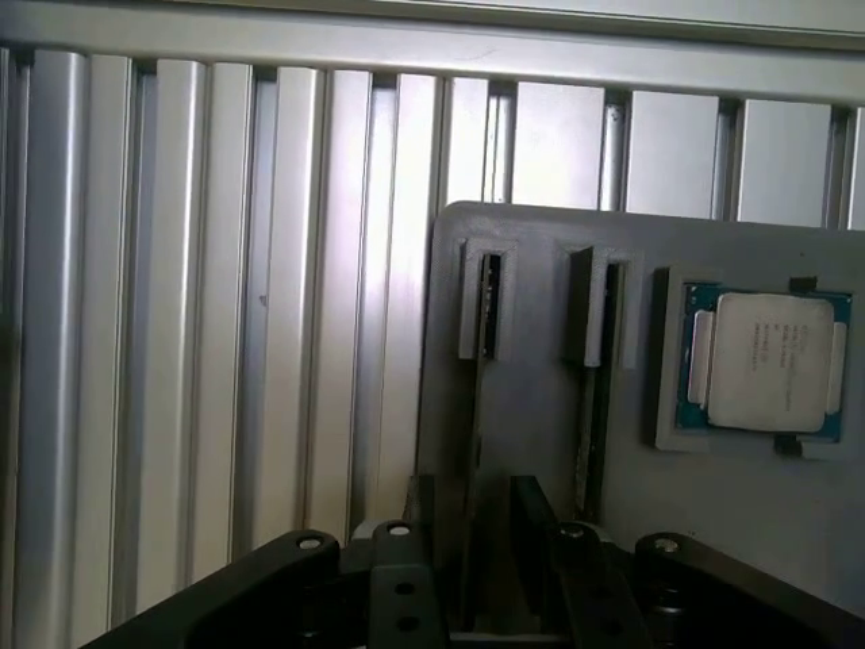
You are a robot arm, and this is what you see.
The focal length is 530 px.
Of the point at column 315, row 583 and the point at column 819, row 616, the point at column 315, row 583 is lower.
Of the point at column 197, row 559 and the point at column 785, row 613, the point at column 197, row 559 is lower.
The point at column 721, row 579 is 4 in above the table.
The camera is 7 in above the table.
